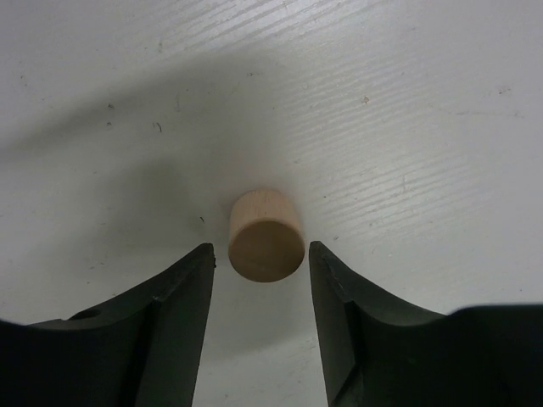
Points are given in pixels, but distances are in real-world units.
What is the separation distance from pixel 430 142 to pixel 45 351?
0.151m

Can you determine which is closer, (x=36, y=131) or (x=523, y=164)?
(x=36, y=131)

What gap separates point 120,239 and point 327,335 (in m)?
0.104

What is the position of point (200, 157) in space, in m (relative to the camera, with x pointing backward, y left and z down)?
(-0.141, 0.030, -0.020)

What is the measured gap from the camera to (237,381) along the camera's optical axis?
19.6 cm

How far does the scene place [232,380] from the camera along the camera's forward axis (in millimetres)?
195

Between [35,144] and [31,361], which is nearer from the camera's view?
[31,361]

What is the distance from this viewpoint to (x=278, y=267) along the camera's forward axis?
0.424 ft

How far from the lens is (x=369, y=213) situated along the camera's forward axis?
0.520ft

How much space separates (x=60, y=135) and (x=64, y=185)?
0.84 inches

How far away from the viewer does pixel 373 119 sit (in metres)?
0.141

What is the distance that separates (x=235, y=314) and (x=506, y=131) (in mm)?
156

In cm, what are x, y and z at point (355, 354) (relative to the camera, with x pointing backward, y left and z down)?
(-6.5, -1.6, 2.9)

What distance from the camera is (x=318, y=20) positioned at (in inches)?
4.89

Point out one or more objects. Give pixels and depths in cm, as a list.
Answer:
- upright pale cylinder [265, 235]: 12.4 cm

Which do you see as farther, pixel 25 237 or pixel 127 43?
pixel 25 237

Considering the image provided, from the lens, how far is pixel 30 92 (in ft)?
0.411

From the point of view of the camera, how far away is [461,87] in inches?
5.46
